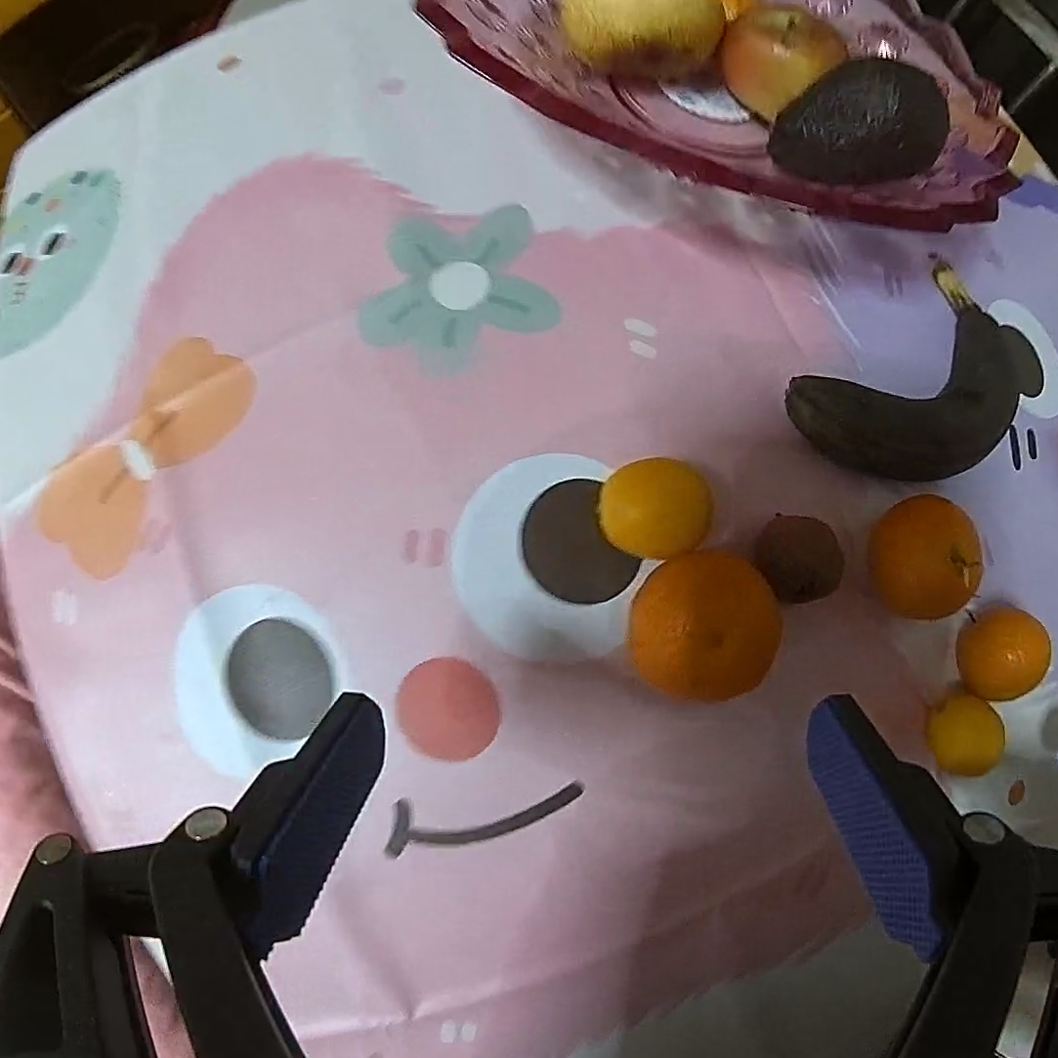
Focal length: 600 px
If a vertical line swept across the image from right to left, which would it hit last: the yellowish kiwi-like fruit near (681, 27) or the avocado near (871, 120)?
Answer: the yellowish kiwi-like fruit
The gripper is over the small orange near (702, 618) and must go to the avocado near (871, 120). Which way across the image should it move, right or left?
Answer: right
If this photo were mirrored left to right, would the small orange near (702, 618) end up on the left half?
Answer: yes
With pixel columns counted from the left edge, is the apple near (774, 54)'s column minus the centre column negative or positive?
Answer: positive
